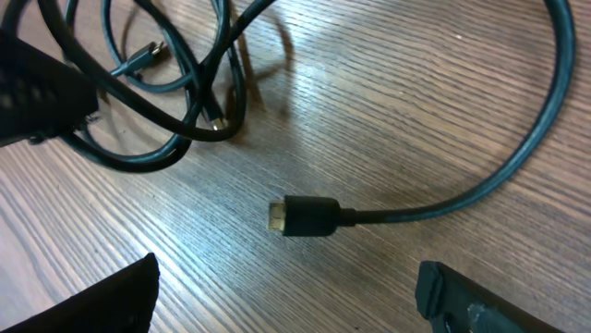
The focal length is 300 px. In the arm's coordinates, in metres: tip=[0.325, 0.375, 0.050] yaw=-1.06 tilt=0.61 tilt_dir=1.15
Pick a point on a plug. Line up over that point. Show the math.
Plug: at (307, 216)
Spot straight below the gripper: (339, 241)
Gap right in the image ≈ -0.002 m
Gap up in the image ≈ 0.016 m
Image right, in the arm's axes = (cos(yaw), sin(yaw)) = (cos(-1.06), sin(-1.06)) = (0.489, -0.872)
Image up, in the arm's axes = (-sin(yaw), cos(yaw)) = (0.872, 0.489)
Move = gap right * image right + gap up * image up = -0.002 * (0.489, -0.872) + 0.016 * (0.872, 0.489) = (0.013, 0.010) m
New position = tip + move = (0.325, 0.375) + (0.013, 0.010) = (0.338, 0.385) m
Length of the move = sqrt(0.013^2 + 0.010^2) = 0.016 m
Lined up already (within 0.02 m)? 0.016 < 0.02, so yes
